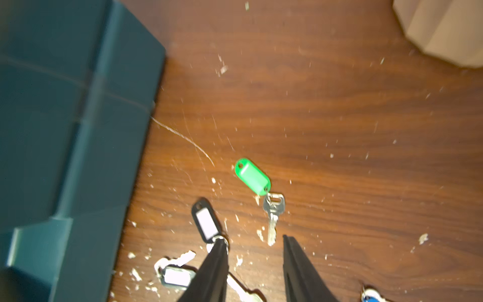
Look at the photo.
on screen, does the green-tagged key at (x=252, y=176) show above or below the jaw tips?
The green-tagged key at (x=252, y=176) appears above the jaw tips in the image.

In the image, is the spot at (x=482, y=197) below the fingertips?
No.

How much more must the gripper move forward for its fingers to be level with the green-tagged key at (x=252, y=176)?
About 10.5 centimeters, forward only.

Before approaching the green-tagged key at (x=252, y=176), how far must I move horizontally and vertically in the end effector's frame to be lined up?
Shift 0.6 centimeters right and 2.7 centimeters down.

